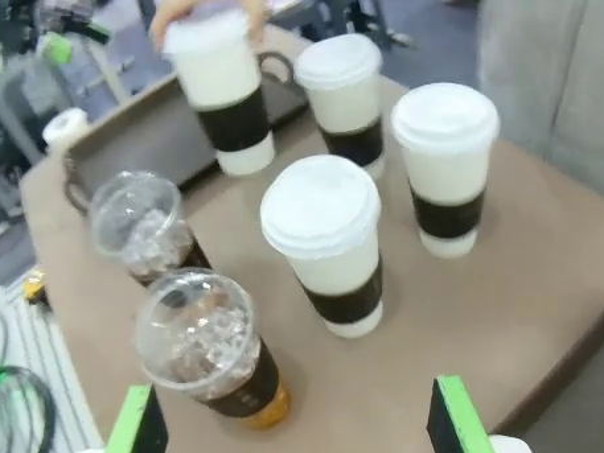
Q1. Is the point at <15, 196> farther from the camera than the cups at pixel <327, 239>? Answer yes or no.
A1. yes

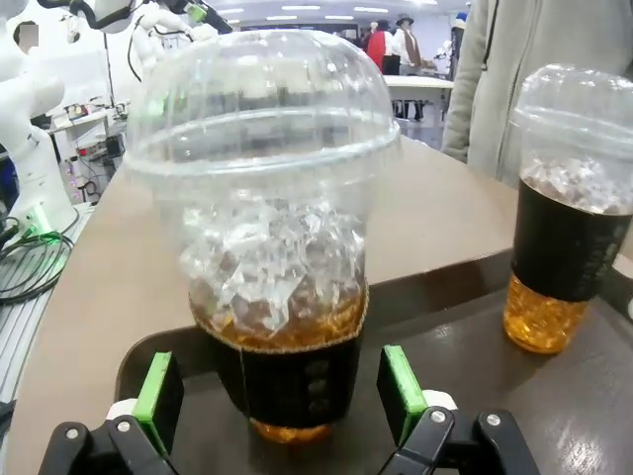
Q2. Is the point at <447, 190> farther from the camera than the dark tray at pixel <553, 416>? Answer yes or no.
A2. yes

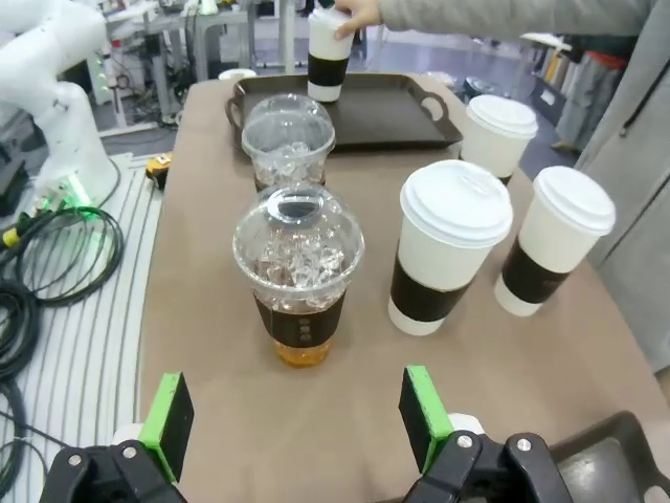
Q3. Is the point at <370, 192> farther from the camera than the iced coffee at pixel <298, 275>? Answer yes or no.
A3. yes

